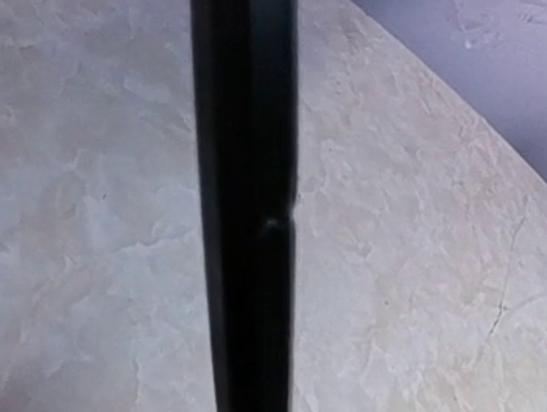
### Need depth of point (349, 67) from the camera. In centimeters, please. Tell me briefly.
Its depth is about 40.6 cm.

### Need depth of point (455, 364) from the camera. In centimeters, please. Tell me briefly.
Its depth is about 26.6 cm.

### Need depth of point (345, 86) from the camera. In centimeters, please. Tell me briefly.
Its depth is about 38.2 cm.

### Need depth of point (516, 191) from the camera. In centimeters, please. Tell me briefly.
Its depth is about 45.0 cm.

